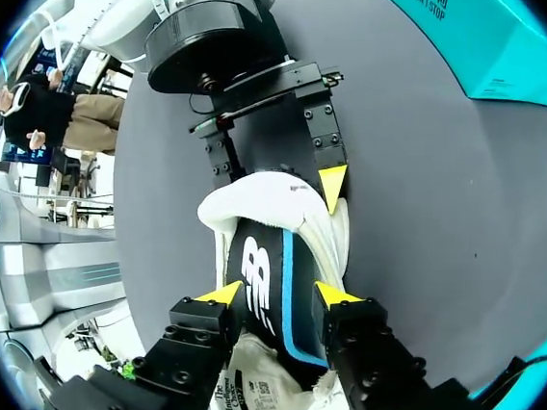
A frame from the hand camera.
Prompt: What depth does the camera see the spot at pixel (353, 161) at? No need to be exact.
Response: Somewhere near 0.17 m.

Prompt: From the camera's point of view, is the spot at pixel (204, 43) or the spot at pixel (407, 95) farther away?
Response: The spot at pixel (407, 95) lies farther out.

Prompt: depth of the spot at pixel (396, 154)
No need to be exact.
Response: Roughly 0.16 m from the viewpoint.

